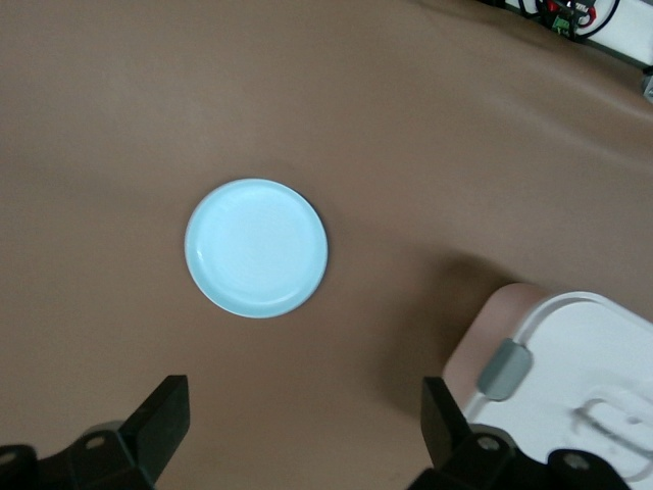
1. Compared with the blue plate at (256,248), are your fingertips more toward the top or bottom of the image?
bottom
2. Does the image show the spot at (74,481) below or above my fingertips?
below
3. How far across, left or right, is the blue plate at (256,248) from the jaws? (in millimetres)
89 millimetres to the left
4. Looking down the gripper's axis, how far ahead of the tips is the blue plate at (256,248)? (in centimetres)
about 37.4 centimetres
